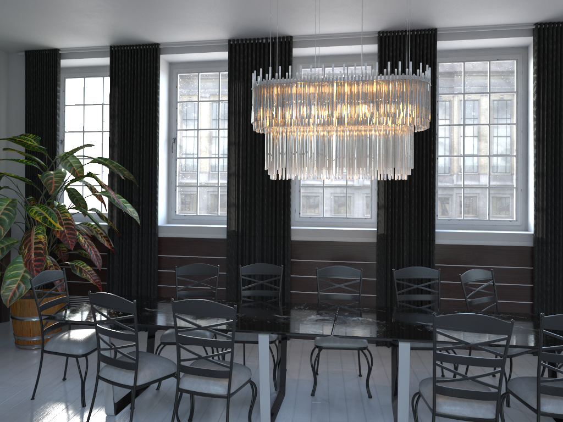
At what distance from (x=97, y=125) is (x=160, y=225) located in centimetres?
166

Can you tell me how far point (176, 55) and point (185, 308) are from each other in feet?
12.1

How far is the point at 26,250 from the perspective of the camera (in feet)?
14.2

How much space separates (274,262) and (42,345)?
2400 mm

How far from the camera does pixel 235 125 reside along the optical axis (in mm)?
5438

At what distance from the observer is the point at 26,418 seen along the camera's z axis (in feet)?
11.1

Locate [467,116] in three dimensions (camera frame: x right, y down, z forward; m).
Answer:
(2.05, -0.82, 5.37)

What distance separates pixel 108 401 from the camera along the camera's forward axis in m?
3.41

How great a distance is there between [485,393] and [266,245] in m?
3.07

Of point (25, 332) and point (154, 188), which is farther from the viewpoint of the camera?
point (154, 188)

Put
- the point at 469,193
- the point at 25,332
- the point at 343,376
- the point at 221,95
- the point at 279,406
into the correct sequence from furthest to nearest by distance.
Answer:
the point at 221,95 → the point at 469,193 → the point at 25,332 → the point at 343,376 → the point at 279,406

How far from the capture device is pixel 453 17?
472 centimetres

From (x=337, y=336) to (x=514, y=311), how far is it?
2772mm

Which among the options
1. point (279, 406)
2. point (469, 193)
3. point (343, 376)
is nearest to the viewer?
point (279, 406)

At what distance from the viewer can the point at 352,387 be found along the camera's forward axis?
3.99 m

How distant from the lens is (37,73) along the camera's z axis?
5890 millimetres

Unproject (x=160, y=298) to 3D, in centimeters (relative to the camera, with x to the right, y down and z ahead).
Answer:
(-101, 90, 407)

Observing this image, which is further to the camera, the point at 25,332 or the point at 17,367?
the point at 25,332

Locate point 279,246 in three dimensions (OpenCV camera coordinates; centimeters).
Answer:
(-3, 61, 532)

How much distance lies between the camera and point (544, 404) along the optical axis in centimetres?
268

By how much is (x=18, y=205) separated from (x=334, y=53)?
167 inches

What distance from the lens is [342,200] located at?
18.4 ft

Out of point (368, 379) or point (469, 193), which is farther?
point (469, 193)
